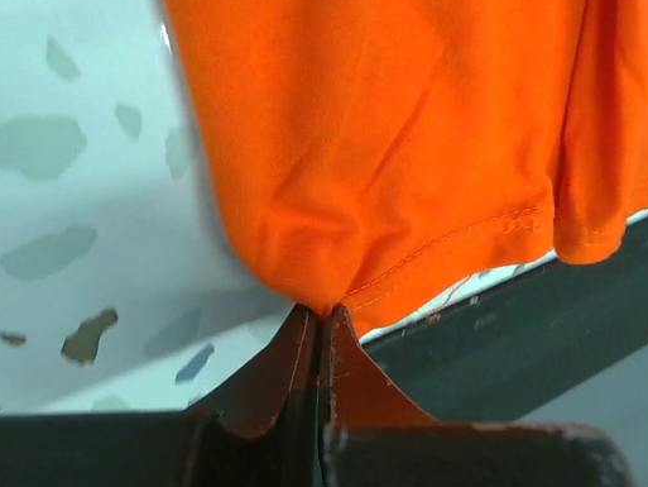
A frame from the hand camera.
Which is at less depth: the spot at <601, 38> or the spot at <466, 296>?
Between the spot at <466, 296> and the spot at <601, 38>, the nearer to the camera turns out to be the spot at <601, 38>.
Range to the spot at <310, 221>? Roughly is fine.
The distance from the camera to the spot at <310, 221> is 14 cm.
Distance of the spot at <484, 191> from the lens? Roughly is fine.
Relative to the camera, the spot at <484, 191> sits at a depth of 16 cm.
